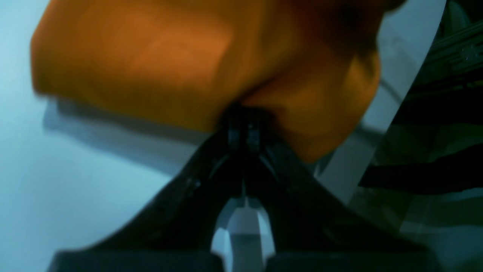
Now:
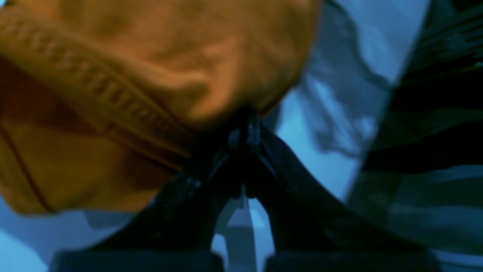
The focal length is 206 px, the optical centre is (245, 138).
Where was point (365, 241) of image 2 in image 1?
on the gripper
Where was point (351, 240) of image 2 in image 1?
on the gripper
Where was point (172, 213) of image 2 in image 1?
on the gripper
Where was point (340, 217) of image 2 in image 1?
on the gripper
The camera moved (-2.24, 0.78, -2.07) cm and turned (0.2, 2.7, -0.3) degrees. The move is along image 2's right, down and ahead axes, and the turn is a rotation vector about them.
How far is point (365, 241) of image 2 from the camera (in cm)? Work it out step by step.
In image 1: it moves with the camera, so can't triangulate
Estimated depth ≈ 4.8 cm
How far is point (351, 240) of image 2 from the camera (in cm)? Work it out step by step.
In image 1: it moves with the camera, so can't triangulate
Estimated depth ≈ 4.8 cm
